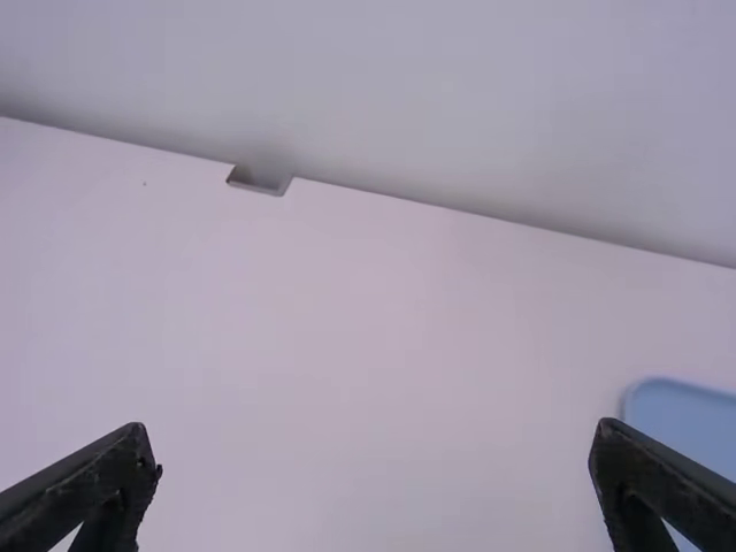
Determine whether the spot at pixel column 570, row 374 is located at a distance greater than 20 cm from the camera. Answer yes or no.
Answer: Yes.
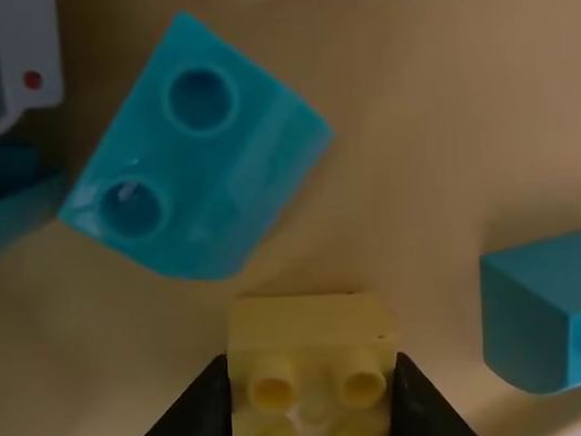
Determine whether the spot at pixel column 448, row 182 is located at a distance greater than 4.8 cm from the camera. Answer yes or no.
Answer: Yes.
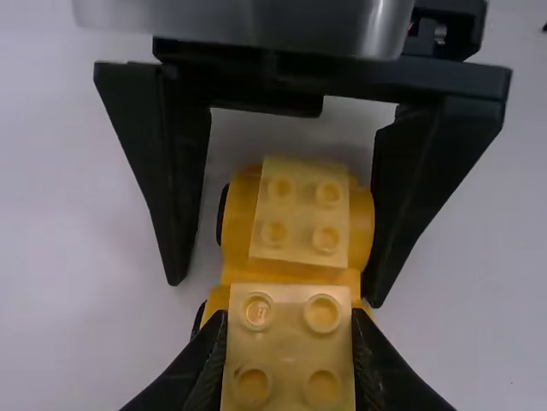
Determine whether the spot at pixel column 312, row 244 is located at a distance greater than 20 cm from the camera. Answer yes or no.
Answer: No.
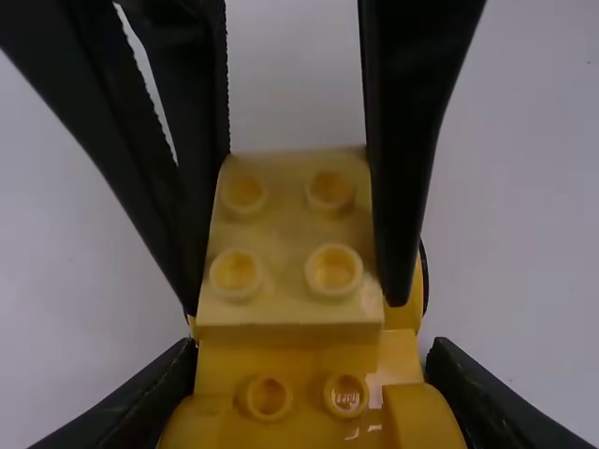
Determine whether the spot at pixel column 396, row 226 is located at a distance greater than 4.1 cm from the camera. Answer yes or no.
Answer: Yes.
